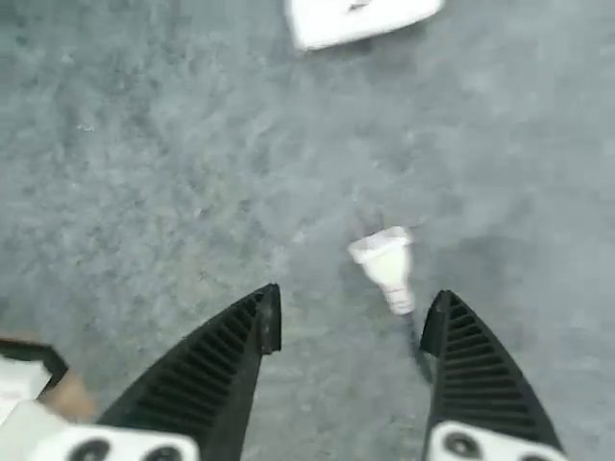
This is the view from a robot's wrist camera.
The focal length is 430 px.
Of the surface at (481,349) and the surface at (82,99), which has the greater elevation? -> surface at (481,349)
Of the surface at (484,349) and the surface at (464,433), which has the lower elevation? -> surface at (484,349)
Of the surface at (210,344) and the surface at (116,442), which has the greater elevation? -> surface at (116,442)
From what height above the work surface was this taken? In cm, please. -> 17.0
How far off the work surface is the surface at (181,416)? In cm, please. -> 10.4
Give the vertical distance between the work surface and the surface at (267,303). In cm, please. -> 6.5
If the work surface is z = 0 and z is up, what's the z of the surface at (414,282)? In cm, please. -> 0.0
